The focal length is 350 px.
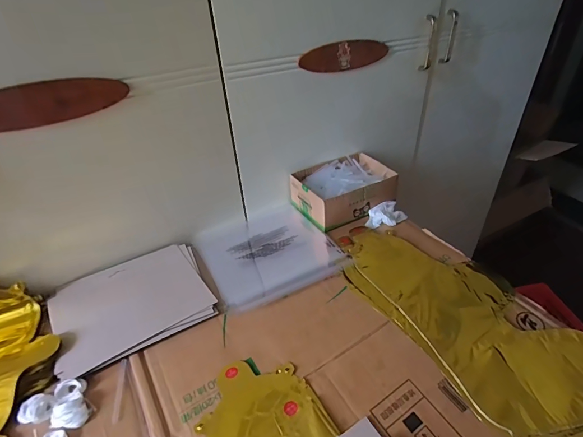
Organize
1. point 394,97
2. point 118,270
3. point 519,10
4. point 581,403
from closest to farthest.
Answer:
point 581,403
point 118,270
point 394,97
point 519,10

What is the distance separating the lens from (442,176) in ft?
4.50

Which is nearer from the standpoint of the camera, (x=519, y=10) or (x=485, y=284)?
(x=485, y=284)

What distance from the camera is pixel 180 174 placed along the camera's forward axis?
71.6 centimetres

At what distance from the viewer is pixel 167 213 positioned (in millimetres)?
708

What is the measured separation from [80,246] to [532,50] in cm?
124.0

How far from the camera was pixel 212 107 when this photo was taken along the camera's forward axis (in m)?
0.71

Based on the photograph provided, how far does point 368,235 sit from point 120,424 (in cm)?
44.6

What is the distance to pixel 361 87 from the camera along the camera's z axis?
0.82 m

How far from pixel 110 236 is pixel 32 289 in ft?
0.43

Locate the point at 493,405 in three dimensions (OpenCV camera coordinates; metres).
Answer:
(0.237, 0.220, 0.392)

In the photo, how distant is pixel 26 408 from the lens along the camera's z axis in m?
0.44

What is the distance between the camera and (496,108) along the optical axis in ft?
3.78

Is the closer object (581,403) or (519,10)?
(581,403)

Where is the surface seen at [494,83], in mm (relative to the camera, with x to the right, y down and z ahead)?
(670, -446, 1101)

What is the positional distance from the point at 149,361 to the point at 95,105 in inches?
13.11

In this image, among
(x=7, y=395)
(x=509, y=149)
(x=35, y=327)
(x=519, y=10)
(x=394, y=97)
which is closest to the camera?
(x=7, y=395)

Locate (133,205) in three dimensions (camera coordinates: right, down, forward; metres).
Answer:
(-0.282, -0.024, 0.679)

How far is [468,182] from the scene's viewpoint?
4.313ft

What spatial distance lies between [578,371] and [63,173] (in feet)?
2.64

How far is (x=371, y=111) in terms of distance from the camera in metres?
0.85

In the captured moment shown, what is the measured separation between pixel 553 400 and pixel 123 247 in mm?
684

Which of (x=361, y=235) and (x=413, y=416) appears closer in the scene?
(x=413, y=416)
